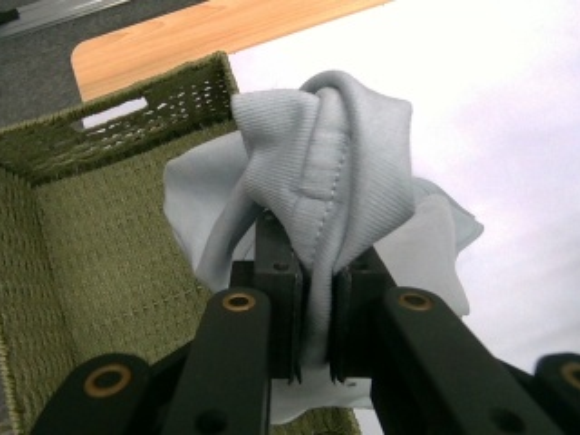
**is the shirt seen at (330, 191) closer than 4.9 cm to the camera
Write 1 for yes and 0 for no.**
0

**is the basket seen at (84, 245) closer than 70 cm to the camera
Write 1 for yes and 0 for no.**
1

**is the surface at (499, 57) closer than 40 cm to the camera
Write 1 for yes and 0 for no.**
0

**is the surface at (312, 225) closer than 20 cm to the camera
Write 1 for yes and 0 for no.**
1

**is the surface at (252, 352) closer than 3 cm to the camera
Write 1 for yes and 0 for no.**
0

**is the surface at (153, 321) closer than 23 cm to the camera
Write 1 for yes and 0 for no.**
0

